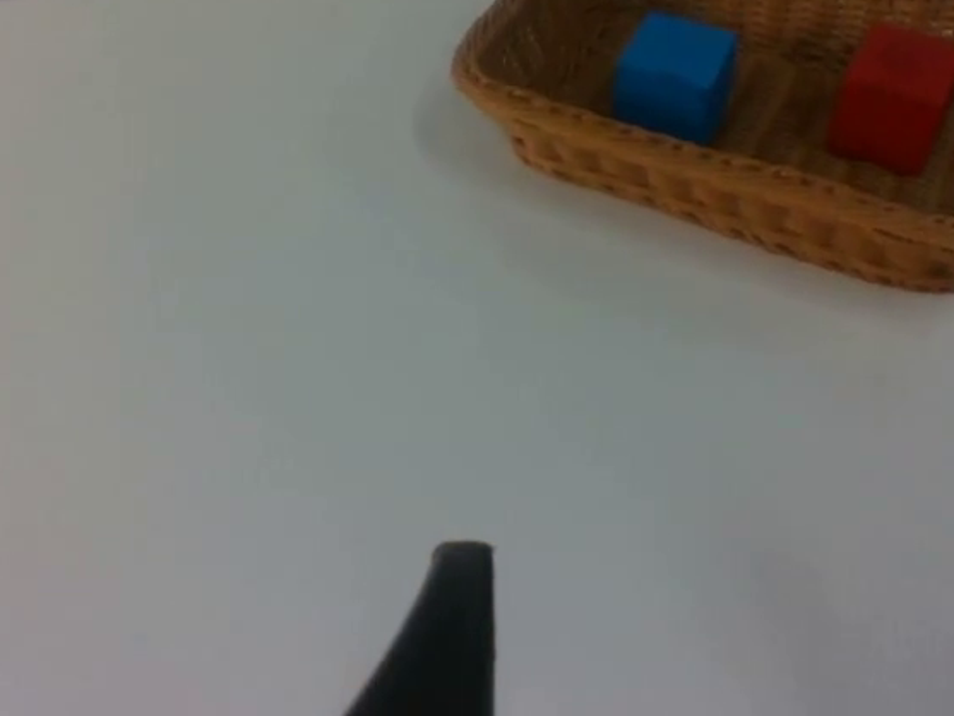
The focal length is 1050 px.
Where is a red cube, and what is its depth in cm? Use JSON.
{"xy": [894, 98], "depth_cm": 51.3}
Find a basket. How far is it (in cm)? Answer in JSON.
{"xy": [723, 202], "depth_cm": 51.2}
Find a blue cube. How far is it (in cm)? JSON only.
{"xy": [675, 76], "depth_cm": 52.6}
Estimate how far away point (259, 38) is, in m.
0.666
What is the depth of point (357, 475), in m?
0.457
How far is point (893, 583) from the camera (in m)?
0.416
